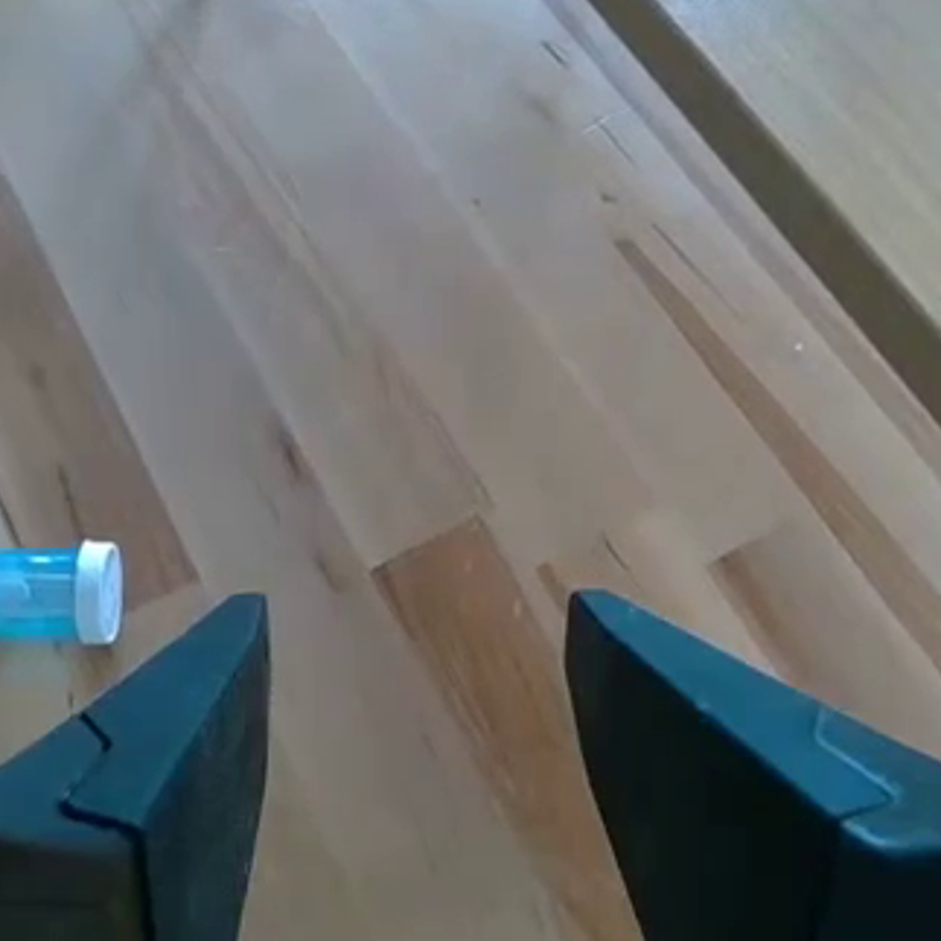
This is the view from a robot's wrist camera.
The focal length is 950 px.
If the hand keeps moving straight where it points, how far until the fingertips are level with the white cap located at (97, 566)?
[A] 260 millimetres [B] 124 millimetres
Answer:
[B]
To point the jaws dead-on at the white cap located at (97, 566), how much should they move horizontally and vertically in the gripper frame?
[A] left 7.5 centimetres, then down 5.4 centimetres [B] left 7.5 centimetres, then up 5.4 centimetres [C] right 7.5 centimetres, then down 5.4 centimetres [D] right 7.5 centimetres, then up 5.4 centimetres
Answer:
[A]
